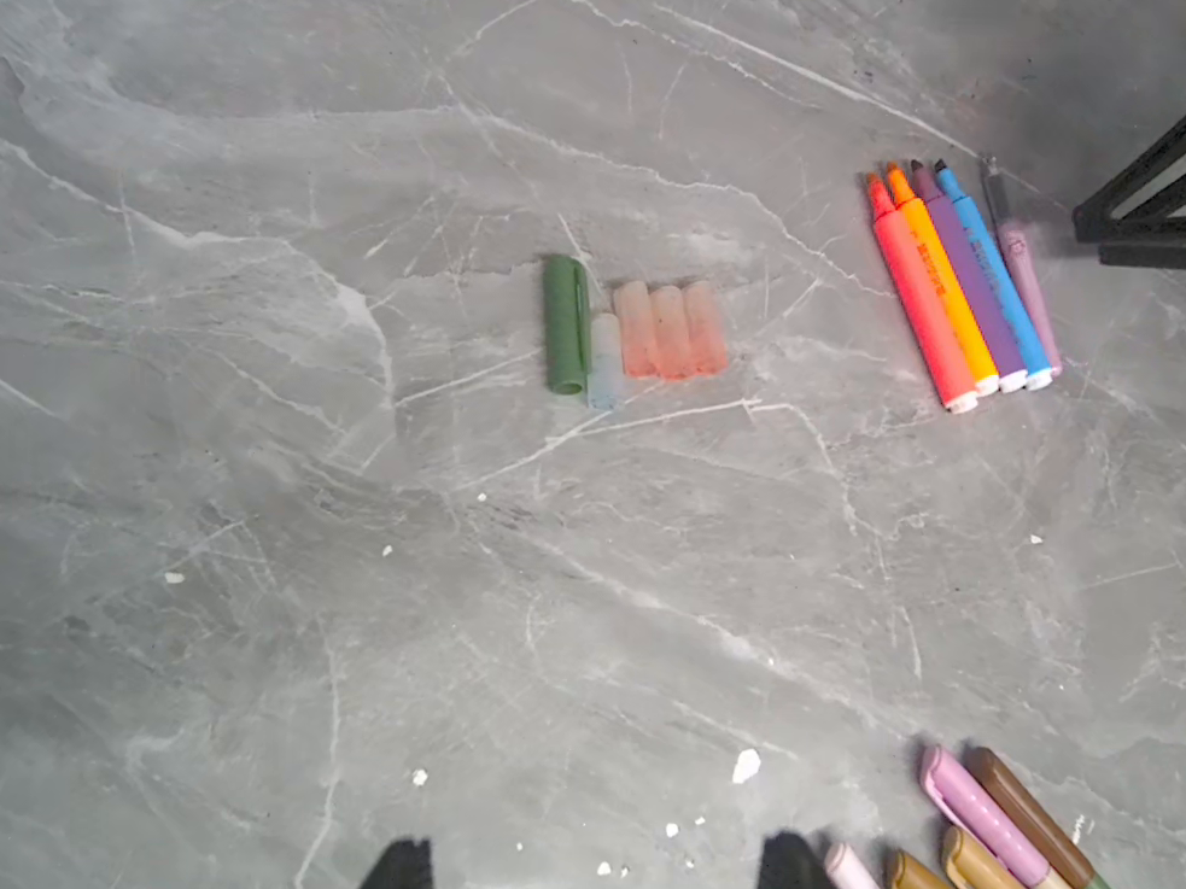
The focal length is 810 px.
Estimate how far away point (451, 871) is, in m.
0.268
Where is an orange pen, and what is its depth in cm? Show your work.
Position in the image: (903, 189)
Endpoints: (892, 164), (991, 391)
Size in the image = √((991 − 892)² + (391 − 164)²) = 248 px
Physical size ≈ 12.1 cm
Distance from the camera = focal length × physical size ÷ size in the image = 810 × 12.1 ÷ 248 = 39.5 cm
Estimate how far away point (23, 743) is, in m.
0.249
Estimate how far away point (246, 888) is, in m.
0.251
